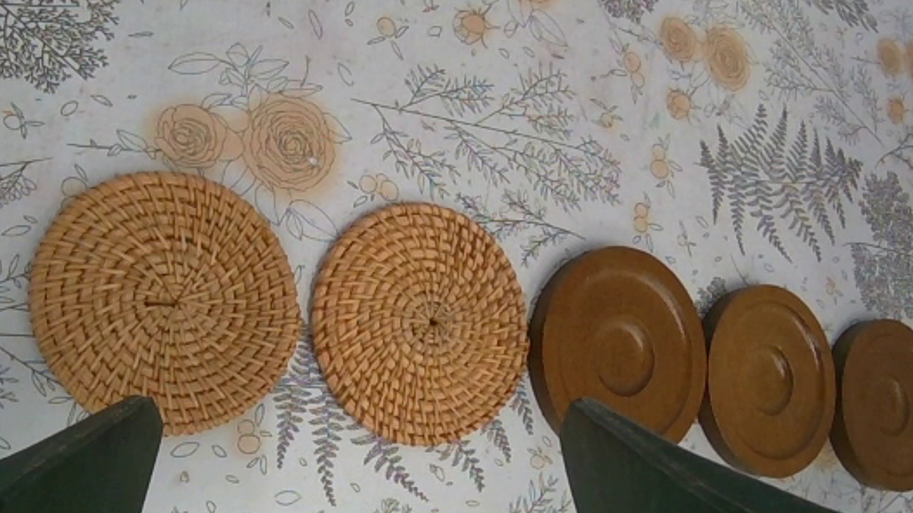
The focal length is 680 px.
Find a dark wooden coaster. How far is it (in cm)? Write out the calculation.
Location: (877, 435)
Edges: (877, 321), (877, 486)
Apparent size = 486 − 321 = 165 px
Actual size ≈ 10.3 cm
Distance = focal length × actual size ÷ apparent size = 680 × 10.3 ÷ 165 = 42.4 cm
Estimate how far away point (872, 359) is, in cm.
41.9
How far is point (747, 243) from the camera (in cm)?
39.6
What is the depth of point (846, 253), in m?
0.436
